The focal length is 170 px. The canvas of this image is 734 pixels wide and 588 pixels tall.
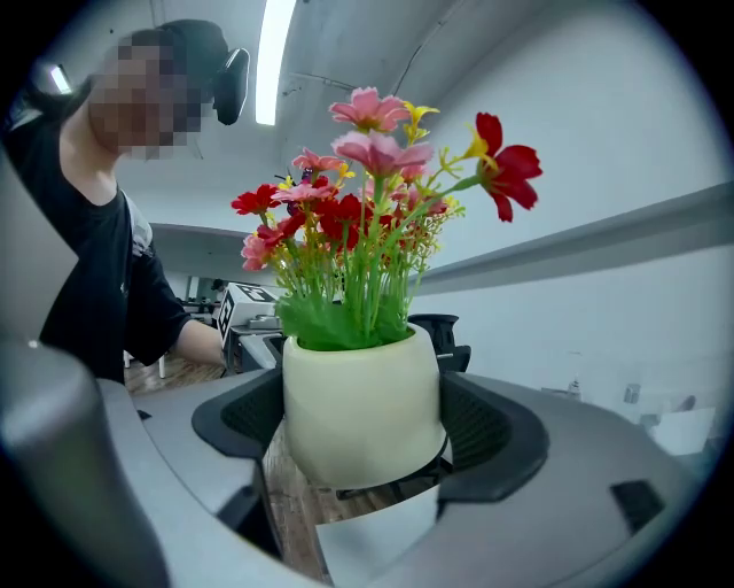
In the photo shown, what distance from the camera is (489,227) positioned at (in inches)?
31.55

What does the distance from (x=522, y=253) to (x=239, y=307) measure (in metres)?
1.112

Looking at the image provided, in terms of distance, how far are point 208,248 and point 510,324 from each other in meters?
6.056

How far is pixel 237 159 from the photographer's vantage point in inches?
78.07

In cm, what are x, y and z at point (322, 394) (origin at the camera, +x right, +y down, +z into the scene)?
(-1.6, 4.1, 6.1)

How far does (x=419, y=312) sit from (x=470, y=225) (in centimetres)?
84.9

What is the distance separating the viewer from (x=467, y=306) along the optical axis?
1048mm

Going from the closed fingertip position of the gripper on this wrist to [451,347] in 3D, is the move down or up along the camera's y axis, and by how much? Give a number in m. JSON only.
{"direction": "down", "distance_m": 0.198}

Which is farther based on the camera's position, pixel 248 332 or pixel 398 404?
pixel 248 332

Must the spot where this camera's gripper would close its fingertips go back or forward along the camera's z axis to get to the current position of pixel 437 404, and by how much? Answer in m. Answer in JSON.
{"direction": "back", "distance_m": 0.034}

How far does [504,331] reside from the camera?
2.596 feet

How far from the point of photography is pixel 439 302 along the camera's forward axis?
4.211 feet

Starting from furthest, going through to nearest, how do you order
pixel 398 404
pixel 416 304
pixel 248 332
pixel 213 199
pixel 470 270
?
pixel 213 199 → pixel 416 304 → pixel 470 270 → pixel 248 332 → pixel 398 404

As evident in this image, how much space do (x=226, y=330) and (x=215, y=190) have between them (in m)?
3.117

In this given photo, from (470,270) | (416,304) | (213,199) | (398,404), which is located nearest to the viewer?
(398,404)

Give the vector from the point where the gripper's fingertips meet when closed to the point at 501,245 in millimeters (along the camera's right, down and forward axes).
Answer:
(717, -283, 624)

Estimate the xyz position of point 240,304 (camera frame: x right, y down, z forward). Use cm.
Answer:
(-15.4, 1.9, 19.1)

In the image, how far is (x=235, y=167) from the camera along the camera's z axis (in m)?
2.024

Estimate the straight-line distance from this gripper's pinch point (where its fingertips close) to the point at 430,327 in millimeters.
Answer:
678

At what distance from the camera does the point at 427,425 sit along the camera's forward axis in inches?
2.60

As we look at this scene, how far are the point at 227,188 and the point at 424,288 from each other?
305.5cm

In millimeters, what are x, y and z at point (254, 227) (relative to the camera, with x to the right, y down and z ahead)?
(-1571, -896, 2175)

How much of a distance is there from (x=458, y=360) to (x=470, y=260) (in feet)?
1.870

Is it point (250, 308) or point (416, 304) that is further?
point (416, 304)

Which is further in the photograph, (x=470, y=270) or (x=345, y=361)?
(x=470, y=270)

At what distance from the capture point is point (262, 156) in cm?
202.9

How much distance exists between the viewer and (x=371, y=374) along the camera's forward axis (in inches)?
2.41
